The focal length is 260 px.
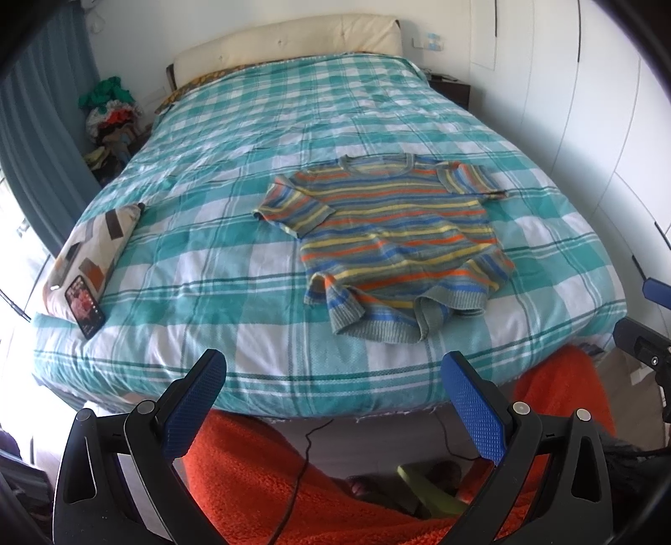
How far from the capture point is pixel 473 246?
0.391m

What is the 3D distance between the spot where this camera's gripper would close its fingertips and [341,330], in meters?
0.203

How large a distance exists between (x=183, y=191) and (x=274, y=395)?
63.3cm

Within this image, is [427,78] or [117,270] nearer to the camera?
[117,270]

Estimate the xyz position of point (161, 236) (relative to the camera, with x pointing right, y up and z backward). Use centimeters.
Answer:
(-41.0, 10.0, -51.9)

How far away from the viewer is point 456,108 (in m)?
0.821

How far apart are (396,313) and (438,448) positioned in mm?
554

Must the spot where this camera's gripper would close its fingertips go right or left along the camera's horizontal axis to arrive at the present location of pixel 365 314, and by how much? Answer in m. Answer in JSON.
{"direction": "right", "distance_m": 0.044}

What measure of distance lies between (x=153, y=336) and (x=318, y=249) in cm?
32.1

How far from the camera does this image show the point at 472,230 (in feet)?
1.376

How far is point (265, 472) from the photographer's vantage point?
0.234 m

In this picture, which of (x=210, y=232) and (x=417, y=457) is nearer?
(x=210, y=232)

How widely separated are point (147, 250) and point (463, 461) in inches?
39.76

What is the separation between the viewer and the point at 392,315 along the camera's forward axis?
1.038 feet

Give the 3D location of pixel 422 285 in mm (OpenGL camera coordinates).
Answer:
(131, -11, -362)

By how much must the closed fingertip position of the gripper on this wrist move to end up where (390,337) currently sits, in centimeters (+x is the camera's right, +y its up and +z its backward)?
(7.2, -4.0, -18.1)

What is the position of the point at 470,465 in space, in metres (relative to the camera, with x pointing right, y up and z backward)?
(0.398, -0.540, -0.519)

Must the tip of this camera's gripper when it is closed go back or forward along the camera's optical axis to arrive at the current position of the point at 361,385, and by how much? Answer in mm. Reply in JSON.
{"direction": "forward", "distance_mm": 165}

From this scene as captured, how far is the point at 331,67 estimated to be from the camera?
118.7cm

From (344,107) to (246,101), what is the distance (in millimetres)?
664

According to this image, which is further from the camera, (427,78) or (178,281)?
(427,78)

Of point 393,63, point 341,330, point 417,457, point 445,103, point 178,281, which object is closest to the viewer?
point 341,330

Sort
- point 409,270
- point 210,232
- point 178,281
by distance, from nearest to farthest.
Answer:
point 409,270
point 178,281
point 210,232

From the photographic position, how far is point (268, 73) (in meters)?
1.204

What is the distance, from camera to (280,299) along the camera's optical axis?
1.273 ft

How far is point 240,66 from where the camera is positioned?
3.940 ft

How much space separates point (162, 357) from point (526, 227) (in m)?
0.704
